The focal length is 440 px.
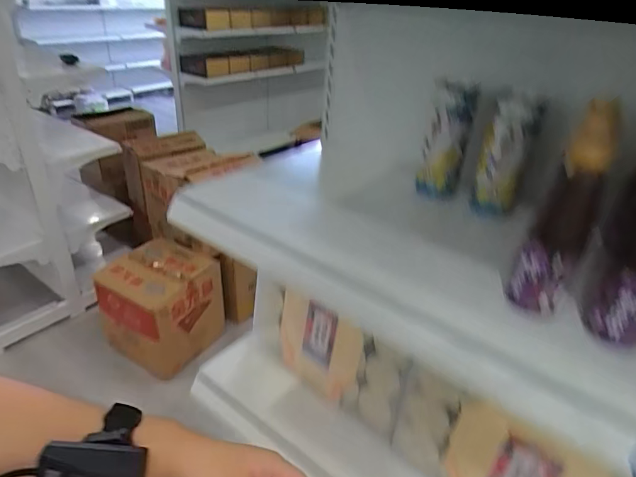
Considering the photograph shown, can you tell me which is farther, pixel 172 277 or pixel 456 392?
pixel 172 277

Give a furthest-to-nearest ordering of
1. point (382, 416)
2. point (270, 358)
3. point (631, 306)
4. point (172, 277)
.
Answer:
point (172, 277), point (270, 358), point (382, 416), point (631, 306)

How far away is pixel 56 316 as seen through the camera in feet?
6.918

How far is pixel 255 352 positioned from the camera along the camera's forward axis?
0.732 m

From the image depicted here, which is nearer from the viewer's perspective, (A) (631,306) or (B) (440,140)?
(A) (631,306)

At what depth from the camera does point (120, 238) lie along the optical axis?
7.701 feet

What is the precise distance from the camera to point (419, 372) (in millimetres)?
512

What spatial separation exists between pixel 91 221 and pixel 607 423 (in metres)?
2.304

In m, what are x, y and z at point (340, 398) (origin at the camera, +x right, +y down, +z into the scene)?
(0.031, 0.223, 0.611)

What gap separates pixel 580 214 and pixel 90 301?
7.246 feet

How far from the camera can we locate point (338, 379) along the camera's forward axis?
610 millimetres

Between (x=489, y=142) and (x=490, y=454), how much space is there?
1.112 feet

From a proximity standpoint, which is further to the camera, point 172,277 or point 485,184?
point 172,277

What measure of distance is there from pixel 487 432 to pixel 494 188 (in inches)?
10.33

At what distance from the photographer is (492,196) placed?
496 mm

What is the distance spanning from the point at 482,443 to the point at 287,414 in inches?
10.54

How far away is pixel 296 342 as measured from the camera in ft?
2.202

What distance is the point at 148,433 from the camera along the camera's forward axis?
13.41 inches

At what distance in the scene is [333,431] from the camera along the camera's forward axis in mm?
597

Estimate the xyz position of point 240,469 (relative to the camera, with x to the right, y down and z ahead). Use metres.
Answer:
(-0.060, 0.178, 0.335)

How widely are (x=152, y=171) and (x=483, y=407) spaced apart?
188.3 cm

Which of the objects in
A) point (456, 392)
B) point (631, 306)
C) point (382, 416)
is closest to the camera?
point (631, 306)

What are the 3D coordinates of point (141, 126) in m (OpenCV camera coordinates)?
(-1.008, -0.641, 2.479)
